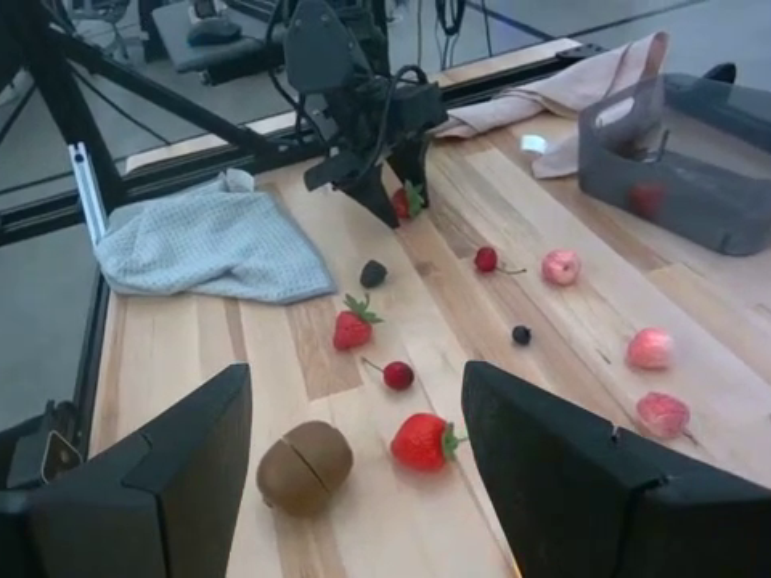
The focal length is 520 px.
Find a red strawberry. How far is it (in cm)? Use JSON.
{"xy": [423, 447], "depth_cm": 33.8}
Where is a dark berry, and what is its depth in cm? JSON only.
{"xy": [373, 273], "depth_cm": 49.8}
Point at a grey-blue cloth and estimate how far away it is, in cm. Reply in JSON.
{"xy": [212, 241], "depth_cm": 60.8}
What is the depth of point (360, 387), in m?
0.420
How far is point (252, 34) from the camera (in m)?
1.012
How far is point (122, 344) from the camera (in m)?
0.514
